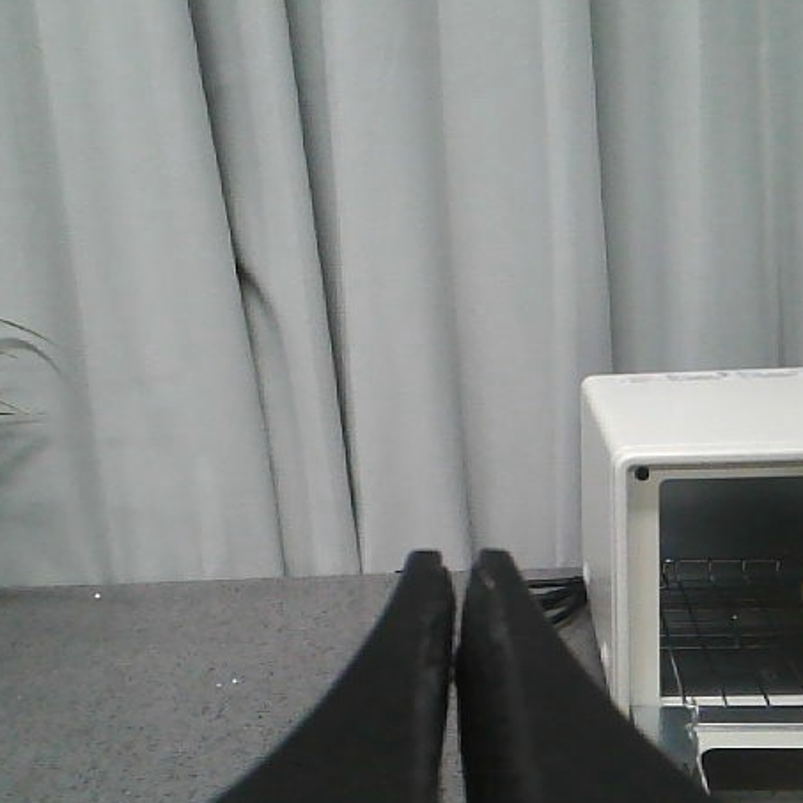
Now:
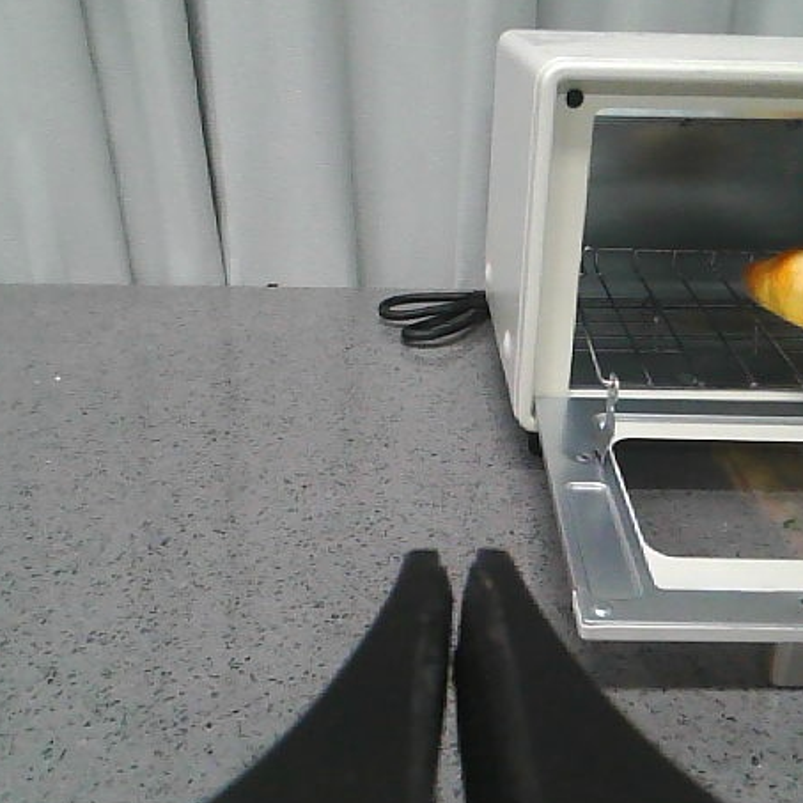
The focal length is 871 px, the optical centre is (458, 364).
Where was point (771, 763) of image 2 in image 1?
out of view
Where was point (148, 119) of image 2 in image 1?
[301, 444]
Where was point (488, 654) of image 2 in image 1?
on the gripper
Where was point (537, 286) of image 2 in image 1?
[625, 614]
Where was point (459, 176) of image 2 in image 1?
[555, 473]
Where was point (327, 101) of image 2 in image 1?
[443, 422]
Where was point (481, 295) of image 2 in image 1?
[580, 582]
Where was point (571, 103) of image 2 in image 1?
[640, 477]
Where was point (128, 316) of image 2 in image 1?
[282, 609]
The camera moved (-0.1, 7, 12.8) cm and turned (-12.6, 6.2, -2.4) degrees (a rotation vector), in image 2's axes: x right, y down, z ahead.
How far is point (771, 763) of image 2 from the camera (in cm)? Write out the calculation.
In image 1: out of view, so can't triangulate
Estimated depth ≈ 29.5 cm
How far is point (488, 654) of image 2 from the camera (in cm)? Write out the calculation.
In image 1: it moves with the camera, so can't triangulate
Estimated depth ≈ 8.6 cm
